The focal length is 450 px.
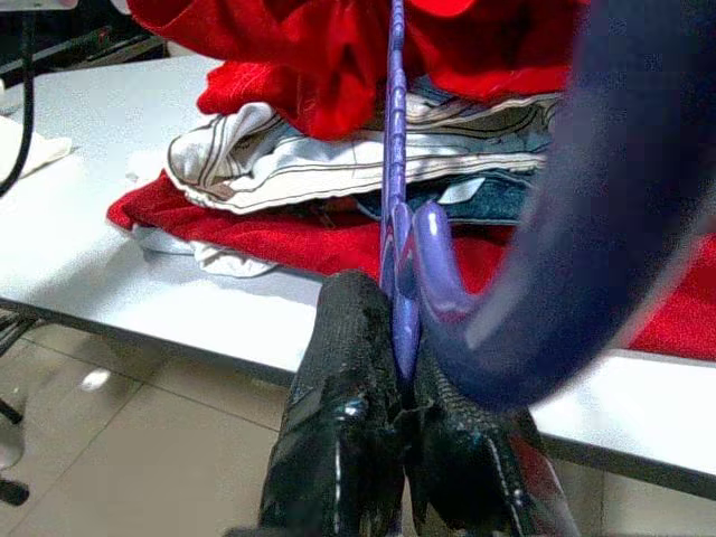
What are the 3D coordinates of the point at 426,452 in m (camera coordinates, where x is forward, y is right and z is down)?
(0.060, 0.010, 0.025)

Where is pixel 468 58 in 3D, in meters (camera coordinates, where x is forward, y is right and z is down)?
(0.220, 0.056, -0.101)

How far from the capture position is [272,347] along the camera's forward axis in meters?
0.246

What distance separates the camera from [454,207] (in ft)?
0.782

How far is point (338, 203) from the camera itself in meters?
0.280

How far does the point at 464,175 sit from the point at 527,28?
0.250 feet

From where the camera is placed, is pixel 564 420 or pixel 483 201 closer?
pixel 564 420

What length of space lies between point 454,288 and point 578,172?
0.025 meters

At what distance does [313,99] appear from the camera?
27.0 centimetres

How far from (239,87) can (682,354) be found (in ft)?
1.031

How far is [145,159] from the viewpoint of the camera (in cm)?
48.4

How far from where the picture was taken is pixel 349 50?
0.244 meters

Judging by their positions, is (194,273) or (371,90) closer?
(371,90)

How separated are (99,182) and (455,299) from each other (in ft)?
1.678

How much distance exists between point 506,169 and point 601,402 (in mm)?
125

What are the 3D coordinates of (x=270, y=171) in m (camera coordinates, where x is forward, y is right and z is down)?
(0.296, -0.057, -0.061)

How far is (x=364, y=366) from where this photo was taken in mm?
63

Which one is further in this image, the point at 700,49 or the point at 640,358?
the point at 640,358

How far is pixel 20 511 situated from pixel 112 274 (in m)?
1.019

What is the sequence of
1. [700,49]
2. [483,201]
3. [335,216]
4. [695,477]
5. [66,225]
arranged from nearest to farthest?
1. [700,49]
2. [695,477]
3. [483,201]
4. [335,216]
5. [66,225]

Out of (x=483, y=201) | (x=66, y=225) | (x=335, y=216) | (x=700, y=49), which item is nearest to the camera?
(x=700, y=49)

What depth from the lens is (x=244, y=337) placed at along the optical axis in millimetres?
257

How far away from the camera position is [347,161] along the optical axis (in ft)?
0.909
